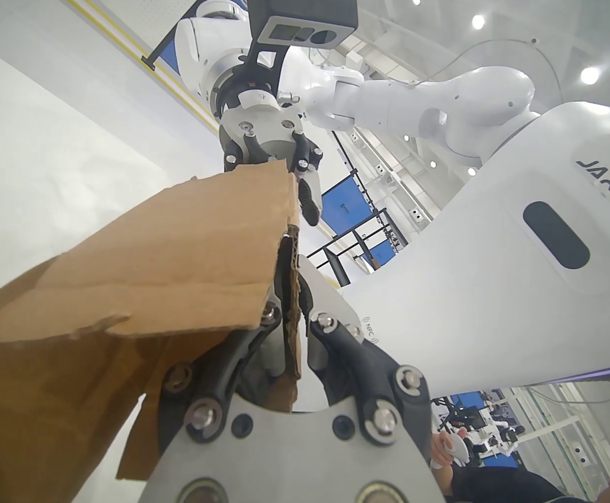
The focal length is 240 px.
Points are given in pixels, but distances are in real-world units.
Question: Please estimate how far the spot at (x=77, y=140) lies from the spot at (x=209, y=22).
Answer: 30.1 centimeters

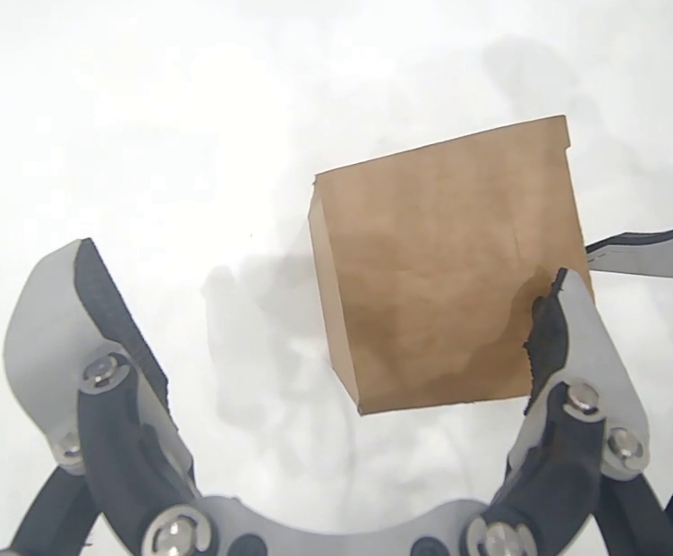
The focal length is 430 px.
Question: Please estimate how far the spot at (x=217, y=279) lies from the spot at (x=607, y=201).
Answer: 22.3 centimeters

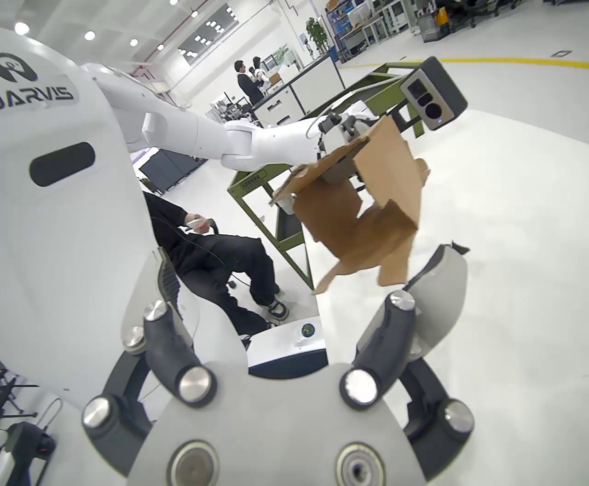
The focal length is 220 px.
Question: Please estimate how far the spot at (x=420, y=44) lies from the spot at (x=231, y=350).
Answer: 546.7 centimeters

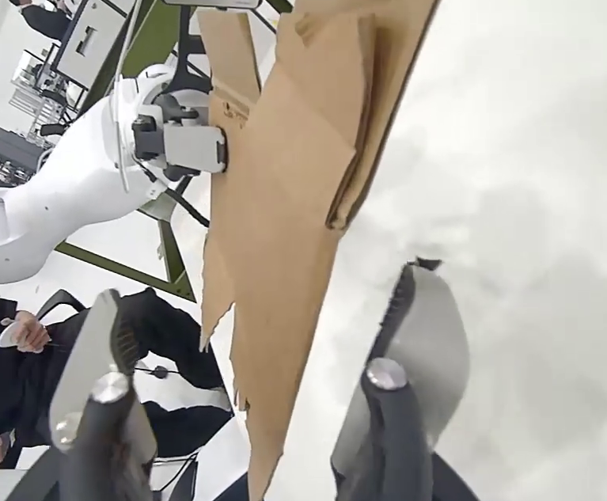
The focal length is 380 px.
Question: Please estimate how far the spot at (x=577, y=362) lies from the spot at (x=5, y=80).
Answer: 686.0 centimeters

